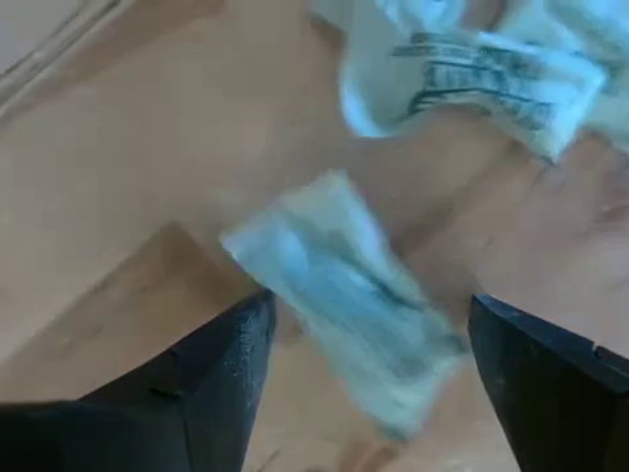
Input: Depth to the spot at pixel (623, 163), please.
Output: 10.4 cm.
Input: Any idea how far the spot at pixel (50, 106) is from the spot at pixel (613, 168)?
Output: 13.8 cm.
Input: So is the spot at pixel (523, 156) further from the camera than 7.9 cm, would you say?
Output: Yes.
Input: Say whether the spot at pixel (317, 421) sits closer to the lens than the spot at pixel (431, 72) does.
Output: No.
